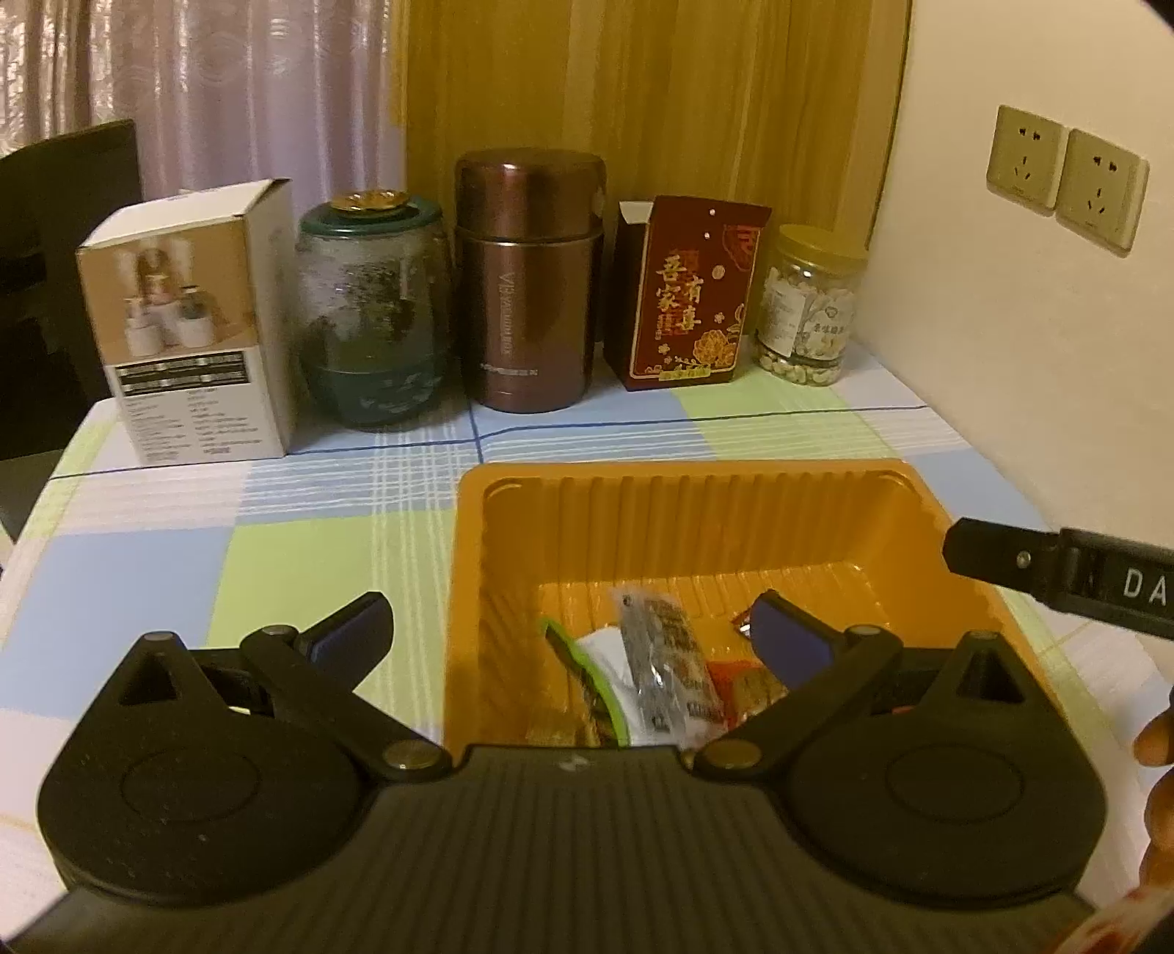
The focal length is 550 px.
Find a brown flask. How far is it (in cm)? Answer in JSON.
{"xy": [529, 279], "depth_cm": 36.9}
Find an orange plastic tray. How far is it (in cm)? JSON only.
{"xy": [683, 478], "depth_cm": 27.9}
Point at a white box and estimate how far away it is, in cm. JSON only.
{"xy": [191, 331], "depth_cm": 28.2}
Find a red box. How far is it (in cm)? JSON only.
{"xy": [690, 294], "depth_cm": 41.3}
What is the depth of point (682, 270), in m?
0.398
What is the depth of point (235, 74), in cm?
79.6
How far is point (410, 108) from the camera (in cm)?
34.6
